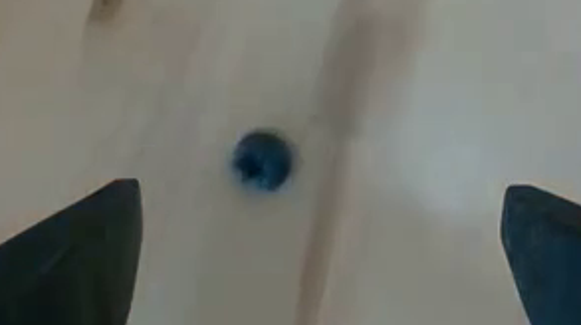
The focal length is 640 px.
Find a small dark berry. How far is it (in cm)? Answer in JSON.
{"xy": [260, 161], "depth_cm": 16.0}
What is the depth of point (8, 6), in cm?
17.6
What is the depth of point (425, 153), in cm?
16.3
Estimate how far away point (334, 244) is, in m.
0.16
